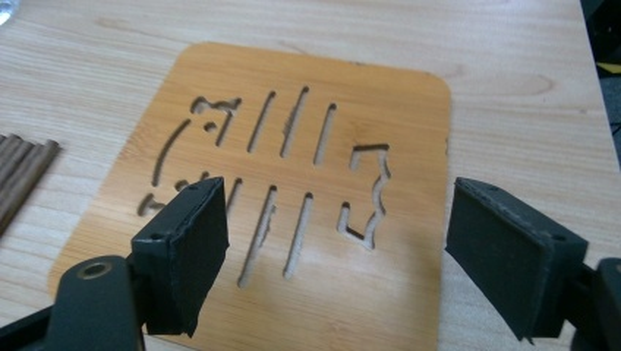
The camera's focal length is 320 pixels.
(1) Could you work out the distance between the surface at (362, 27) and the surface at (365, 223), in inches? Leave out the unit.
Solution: 4.6
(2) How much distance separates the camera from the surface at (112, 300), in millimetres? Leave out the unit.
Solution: 53
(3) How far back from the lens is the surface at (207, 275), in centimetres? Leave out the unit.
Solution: 7.9
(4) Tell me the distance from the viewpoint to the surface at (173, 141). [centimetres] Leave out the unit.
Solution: 14.5
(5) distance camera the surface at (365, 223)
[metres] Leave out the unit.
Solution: 0.123
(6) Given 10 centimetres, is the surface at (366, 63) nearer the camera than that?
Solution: No.
